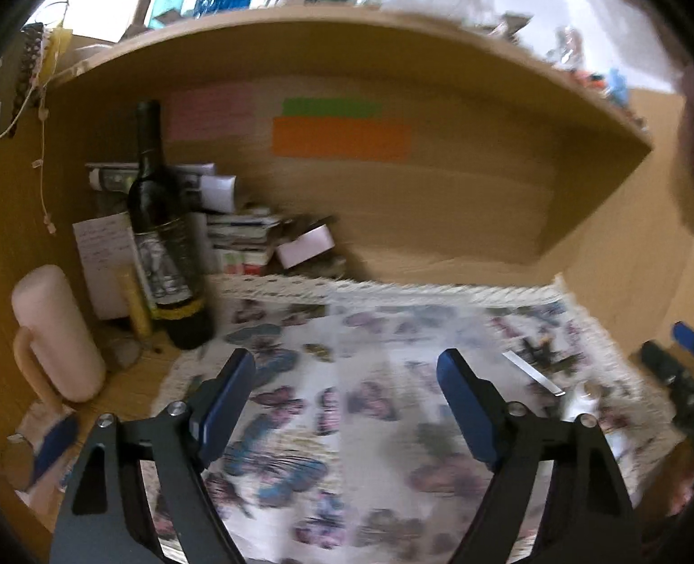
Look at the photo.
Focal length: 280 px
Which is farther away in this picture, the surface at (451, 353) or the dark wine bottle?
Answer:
the dark wine bottle
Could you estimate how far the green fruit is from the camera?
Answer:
not in frame
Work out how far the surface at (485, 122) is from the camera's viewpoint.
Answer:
approximately 35.9 cm
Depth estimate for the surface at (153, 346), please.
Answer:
approximately 29.6 cm
